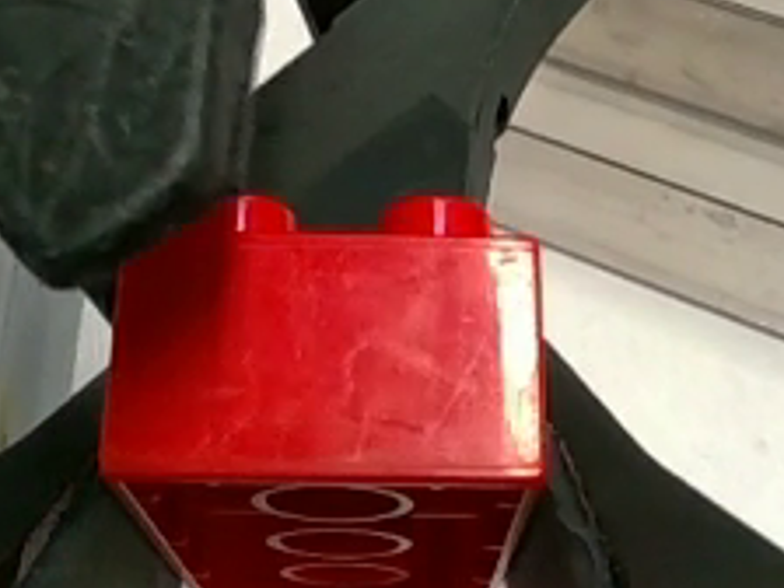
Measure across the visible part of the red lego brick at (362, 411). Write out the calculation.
Physical size ≈ 3.1 cm
Opposite edges: (106, 411), (544, 411)
Size in pixels = 544 − 106 = 438 px
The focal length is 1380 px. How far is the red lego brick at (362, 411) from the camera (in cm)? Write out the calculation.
Distance = focal length × physical size ÷ size in pixels = 1380 × 3.1 ÷ 438 = 9.8 cm
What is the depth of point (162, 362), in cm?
9.8
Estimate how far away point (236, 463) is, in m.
0.095
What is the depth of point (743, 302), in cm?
46.0
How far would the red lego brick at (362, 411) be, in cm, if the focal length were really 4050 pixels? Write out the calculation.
Distance = focal length × physical size ÷ size in pixels = 4050 × 3.1 ÷ 438 = 28.7 cm
